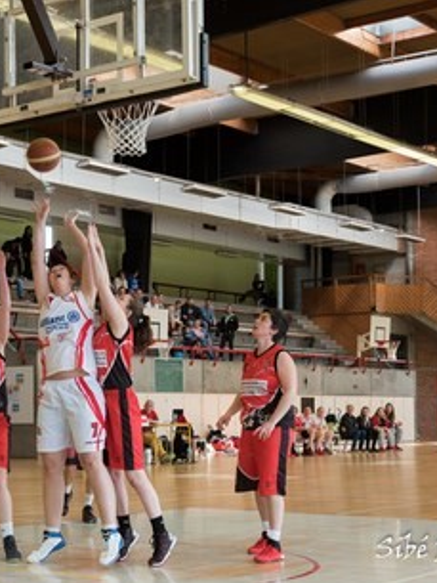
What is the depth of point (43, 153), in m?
8.875
